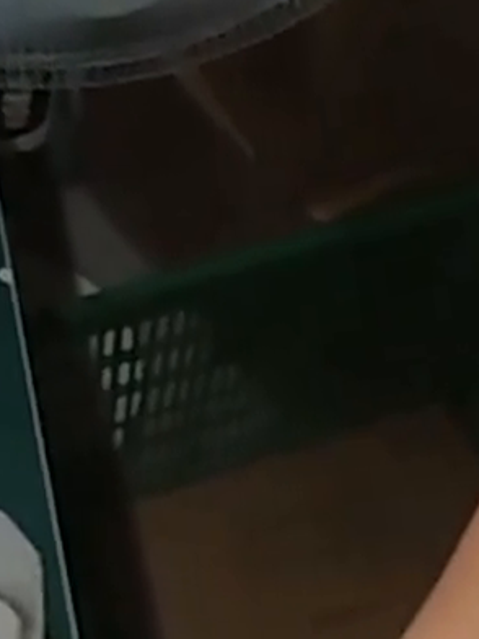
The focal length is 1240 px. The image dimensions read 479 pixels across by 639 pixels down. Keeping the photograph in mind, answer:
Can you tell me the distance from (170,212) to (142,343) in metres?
0.640

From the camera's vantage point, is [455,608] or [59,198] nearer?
[455,608]

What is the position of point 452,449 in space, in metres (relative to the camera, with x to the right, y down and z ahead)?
(0.265, 0.160, 1.577)

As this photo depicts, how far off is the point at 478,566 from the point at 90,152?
4.654 feet

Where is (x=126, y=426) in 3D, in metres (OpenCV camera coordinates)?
(-0.123, 0.115, 1.352)

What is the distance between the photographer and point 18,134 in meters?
1.081

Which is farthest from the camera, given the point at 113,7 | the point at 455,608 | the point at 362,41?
the point at 362,41

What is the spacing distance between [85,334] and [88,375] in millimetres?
70

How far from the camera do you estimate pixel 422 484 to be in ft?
5.061

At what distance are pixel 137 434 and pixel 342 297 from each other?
0.893 feet

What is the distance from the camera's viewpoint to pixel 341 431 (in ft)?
5.014

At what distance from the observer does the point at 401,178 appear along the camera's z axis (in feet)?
4.623

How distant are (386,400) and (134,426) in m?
0.339

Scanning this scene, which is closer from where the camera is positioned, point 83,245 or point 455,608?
point 455,608

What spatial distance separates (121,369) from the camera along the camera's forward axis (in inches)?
50.17

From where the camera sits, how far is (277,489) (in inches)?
58.82

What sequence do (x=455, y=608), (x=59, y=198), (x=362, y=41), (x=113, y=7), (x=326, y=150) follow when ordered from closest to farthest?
(x=455, y=608)
(x=113, y=7)
(x=362, y=41)
(x=326, y=150)
(x=59, y=198)

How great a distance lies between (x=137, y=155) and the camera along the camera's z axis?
1.759 meters

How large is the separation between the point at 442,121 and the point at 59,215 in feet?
1.914

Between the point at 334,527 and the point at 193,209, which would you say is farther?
the point at 193,209

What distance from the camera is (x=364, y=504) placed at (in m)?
1.512

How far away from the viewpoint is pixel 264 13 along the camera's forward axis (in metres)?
0.796

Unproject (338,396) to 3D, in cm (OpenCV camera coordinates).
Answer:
(11.6, 9.1, 148.9)
